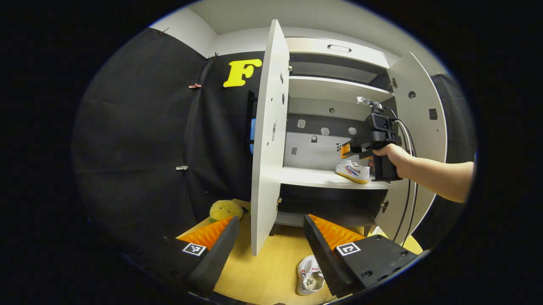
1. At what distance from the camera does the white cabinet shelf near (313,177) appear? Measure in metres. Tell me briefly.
The range from the camera to the white cabinet shelf near (313,177) is 0.529 metres.
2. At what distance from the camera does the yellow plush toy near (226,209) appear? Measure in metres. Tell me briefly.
The range from the camera to the yellow plush toy near (226,209) is 0.592 metres.
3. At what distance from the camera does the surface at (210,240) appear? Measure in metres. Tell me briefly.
The range from the camera to the surface at (210,240) is 0.086 metres.
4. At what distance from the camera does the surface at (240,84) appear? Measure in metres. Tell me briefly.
The range from the camera to the surface at (240,84) is 0.843 metres.
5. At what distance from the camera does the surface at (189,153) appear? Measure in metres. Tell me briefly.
The range from the camera to the surface at (189,153) is 0.886 metres.
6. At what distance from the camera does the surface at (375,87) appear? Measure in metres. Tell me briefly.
The range from the camera to the surface at (375,87) is 0.382 metres.
